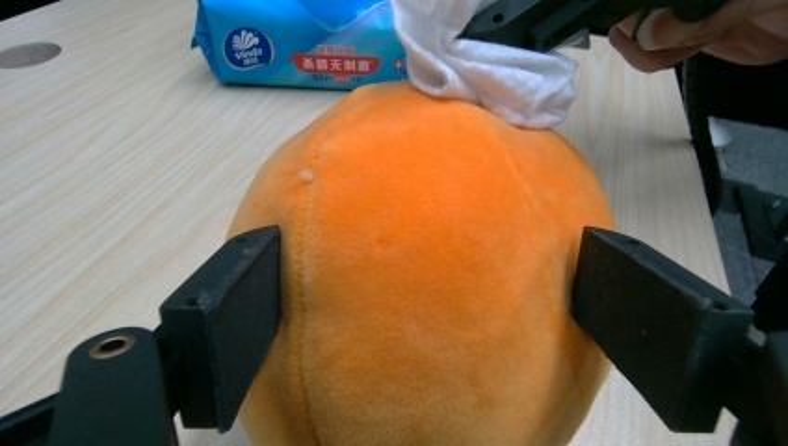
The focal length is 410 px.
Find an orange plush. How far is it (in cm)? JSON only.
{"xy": [430, 203], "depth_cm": 8.2}
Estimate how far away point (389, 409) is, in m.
0.072
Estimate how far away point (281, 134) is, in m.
0.265
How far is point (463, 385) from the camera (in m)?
0.073
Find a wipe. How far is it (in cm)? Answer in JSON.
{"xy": [510, 78], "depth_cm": 10.9}
